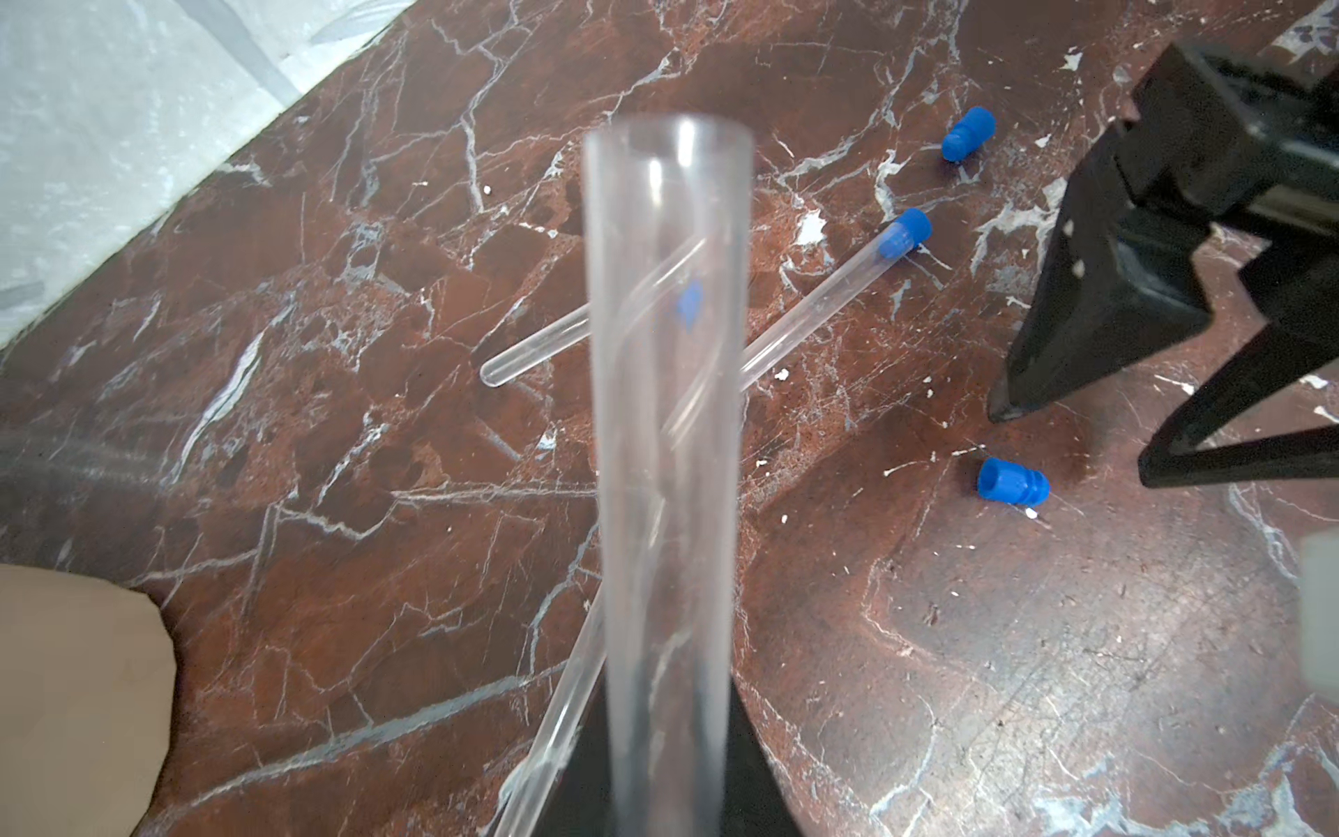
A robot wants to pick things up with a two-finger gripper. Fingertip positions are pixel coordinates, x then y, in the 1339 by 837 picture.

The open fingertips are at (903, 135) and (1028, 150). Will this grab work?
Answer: Yes

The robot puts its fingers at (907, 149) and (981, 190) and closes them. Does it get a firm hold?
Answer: No

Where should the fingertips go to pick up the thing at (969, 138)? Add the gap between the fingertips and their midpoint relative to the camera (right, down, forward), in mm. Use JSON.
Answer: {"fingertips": [[935, 126], [993, 167]], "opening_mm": 36, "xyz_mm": [150, -128, 238]}

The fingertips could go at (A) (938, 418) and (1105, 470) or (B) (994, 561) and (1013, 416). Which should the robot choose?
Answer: B

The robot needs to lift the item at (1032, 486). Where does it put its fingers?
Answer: [[1003, 536], [1015, 442]]

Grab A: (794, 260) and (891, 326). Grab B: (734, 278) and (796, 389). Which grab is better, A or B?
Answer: A

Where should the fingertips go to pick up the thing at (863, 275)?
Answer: [[810, 271], [861, 325]]

